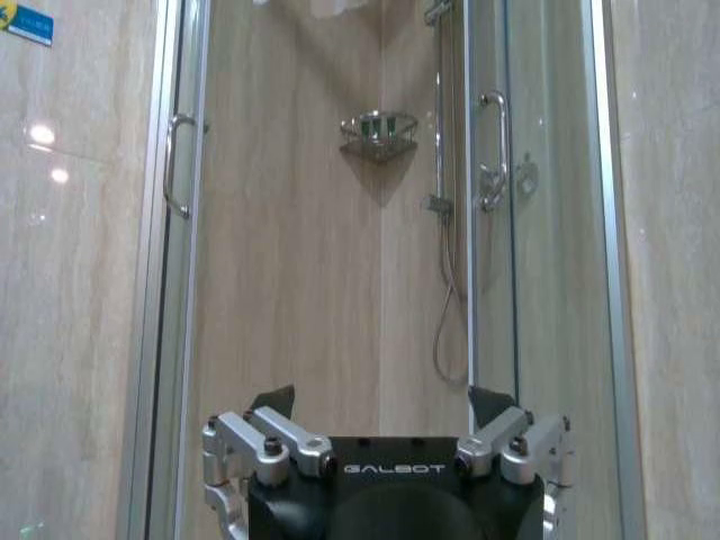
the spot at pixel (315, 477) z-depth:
5 in
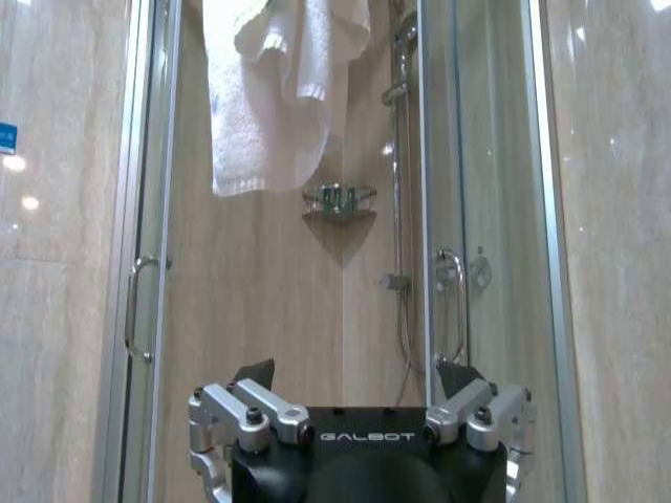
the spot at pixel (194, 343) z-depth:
46 in
